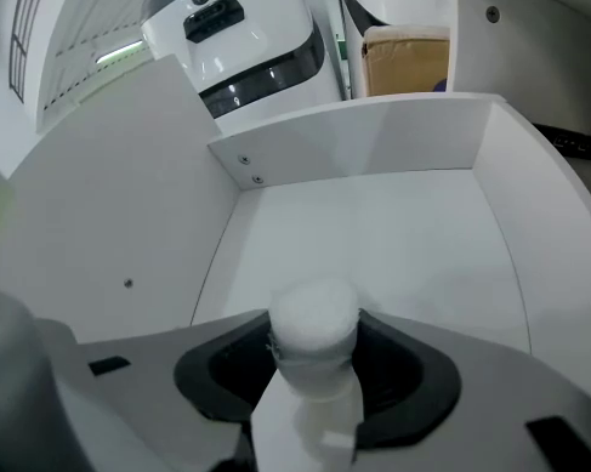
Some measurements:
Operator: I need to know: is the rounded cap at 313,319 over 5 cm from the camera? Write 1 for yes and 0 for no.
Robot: 1
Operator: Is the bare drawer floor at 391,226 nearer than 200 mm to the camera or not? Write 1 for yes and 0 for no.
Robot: 1
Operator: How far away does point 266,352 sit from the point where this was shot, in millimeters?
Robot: 81 mm
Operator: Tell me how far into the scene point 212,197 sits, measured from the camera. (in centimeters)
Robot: 20.8 cm
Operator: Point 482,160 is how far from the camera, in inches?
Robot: 4.3 in
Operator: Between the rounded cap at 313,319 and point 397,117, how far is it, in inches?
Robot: 6.3 in
